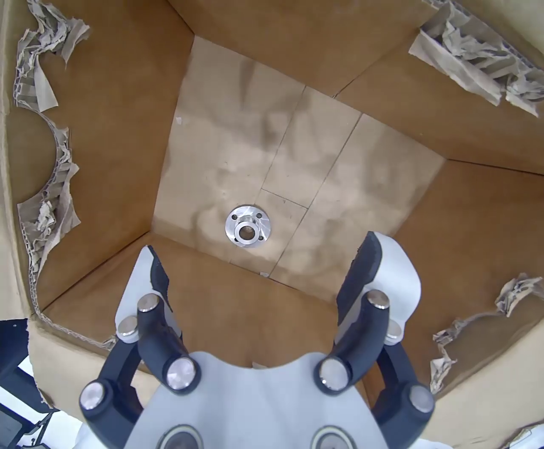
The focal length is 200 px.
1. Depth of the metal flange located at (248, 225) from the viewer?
The scene depth at the metal flange located at (248, 225) is 25.3 cm.
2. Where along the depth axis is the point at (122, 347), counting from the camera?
The range from the camera to the point at (122, 347) is 7.6 cm.
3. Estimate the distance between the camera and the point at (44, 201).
From where the picture was taken, the point at (44, 201) is about 11.9 cm away.
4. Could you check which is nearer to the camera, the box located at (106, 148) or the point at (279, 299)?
Checking the box located at (106, 148) against the point at (279, 299), the one with less depth is the box located at (106, 148).
